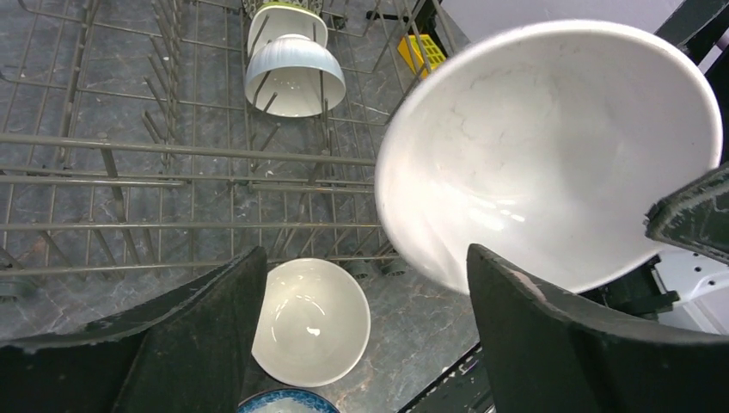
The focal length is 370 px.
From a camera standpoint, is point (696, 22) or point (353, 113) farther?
point (353, 113)

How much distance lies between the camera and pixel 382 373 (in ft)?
1.400

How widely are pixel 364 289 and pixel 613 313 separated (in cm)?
39.7

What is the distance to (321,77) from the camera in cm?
45.5

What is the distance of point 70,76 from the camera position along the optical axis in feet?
1.470

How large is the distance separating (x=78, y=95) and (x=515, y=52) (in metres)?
0.527

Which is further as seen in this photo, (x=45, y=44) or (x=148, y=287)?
(x=45, y=44)

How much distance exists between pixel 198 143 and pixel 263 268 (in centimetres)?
39.1

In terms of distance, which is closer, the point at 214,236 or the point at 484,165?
the point at 484,165

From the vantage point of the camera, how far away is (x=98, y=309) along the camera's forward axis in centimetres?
35.5

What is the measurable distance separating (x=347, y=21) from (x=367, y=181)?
0.357m

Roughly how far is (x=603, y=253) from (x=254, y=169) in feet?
1.376

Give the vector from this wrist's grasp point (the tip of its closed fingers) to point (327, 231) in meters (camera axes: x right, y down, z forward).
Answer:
(-0.054, 0.013, 0.335)

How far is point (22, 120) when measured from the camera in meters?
0.409

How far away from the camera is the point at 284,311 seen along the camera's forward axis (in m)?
0.381

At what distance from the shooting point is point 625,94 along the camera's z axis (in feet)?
0.405

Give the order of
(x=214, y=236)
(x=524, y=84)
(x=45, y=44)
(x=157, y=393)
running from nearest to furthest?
(x=157, y=393) < (x=524, y=84) < (x=214, y=236) < (x=45, y=44)

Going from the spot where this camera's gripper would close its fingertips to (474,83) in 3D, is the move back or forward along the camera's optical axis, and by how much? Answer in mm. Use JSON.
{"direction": "back", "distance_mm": 25}

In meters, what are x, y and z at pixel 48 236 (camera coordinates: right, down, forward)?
(-0.317, 0.028, 0.362)

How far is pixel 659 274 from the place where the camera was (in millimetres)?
449

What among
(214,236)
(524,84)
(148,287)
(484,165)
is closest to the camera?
(524,84)

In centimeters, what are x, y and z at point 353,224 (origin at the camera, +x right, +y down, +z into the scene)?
(-1.9, 2.0, 44.1)

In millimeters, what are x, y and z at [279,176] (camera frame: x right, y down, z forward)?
(-121, -42, 499)

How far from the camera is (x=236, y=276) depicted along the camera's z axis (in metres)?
0.115

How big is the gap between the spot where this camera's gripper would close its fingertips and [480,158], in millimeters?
62

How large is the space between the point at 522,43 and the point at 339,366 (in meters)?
0.311

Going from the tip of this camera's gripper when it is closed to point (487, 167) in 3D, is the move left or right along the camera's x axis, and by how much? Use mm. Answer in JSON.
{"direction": "right", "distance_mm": 52}
